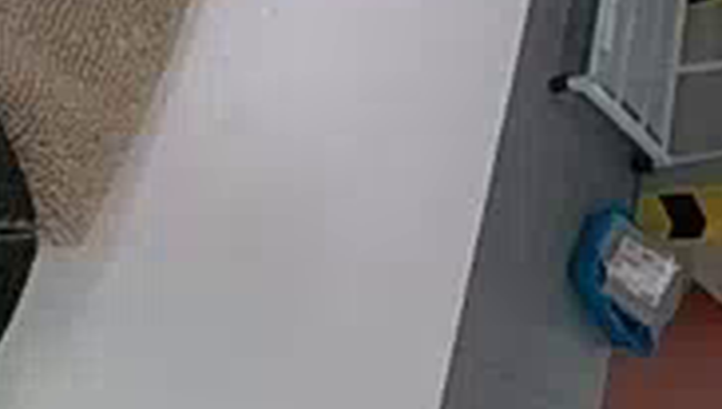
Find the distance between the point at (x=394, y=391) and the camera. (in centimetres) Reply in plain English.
The estimated depth of the point at (x=394, y=391) from the camera is 33 centimetres.
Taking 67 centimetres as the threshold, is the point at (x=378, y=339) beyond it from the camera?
Nope
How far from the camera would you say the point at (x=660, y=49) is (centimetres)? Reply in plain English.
The camera is separated from the point at (x=660, y=49) by 216 centimetres.
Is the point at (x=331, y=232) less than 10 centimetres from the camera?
Nope
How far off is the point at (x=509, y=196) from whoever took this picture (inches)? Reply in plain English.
The point at (x=509, y=196) appears at a camera distance of 72 inches.
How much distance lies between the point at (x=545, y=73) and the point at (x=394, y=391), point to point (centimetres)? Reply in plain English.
The real-world distance between the point at (x=545, y=73) and the point at (x=394, y=391) is approximately 171 centimetres.
